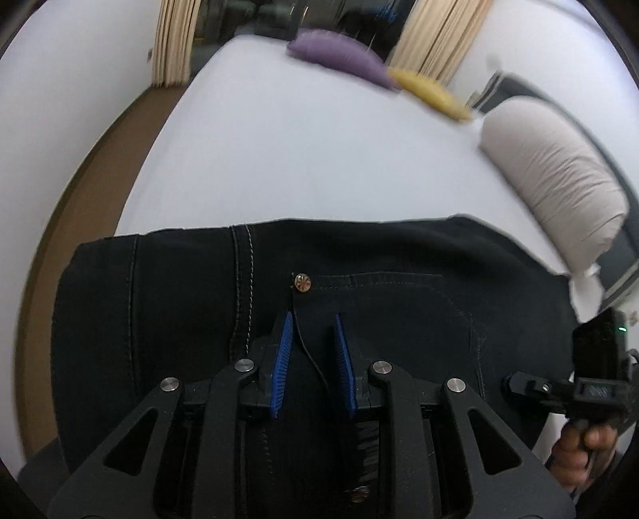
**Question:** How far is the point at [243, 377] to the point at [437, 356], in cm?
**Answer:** About 12.2 cm apart.

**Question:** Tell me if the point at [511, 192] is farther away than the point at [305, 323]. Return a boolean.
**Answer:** True

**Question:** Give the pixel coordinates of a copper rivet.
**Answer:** [302, 282]

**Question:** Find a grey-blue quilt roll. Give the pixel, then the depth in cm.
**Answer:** I can't spot any grey-blue quilt roll.

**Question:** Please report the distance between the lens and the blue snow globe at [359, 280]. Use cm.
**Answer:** There isn't a blue snow globe in this view.

